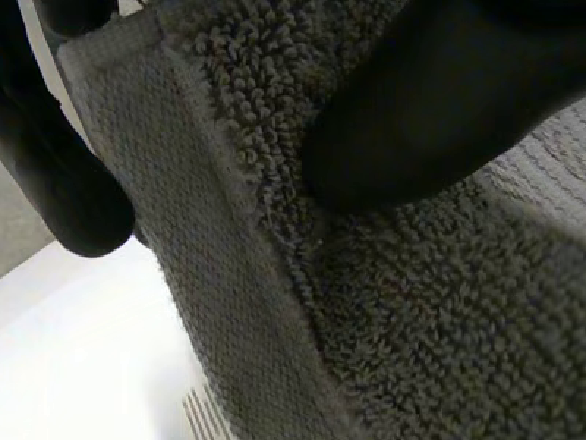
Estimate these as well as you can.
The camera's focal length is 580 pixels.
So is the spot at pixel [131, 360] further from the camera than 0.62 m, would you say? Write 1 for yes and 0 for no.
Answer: 0
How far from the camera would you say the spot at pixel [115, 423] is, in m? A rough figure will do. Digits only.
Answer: 0.25
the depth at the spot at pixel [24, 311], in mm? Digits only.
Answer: 438
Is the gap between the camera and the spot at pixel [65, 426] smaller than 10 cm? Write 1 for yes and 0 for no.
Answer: 0
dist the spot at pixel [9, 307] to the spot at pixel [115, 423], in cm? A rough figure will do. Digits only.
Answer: 28
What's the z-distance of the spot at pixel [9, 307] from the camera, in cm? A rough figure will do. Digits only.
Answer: 47
